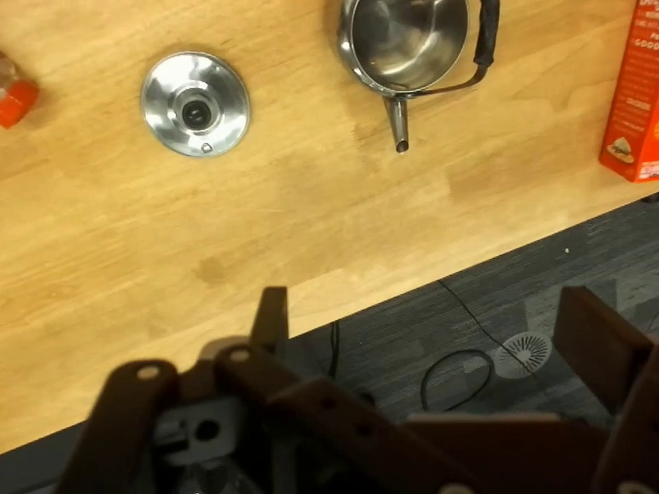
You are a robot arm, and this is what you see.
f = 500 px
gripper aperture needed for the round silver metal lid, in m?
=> around 0.094 m
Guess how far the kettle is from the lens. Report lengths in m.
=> around 0.459 m
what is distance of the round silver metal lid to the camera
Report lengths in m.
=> around 0.445 m
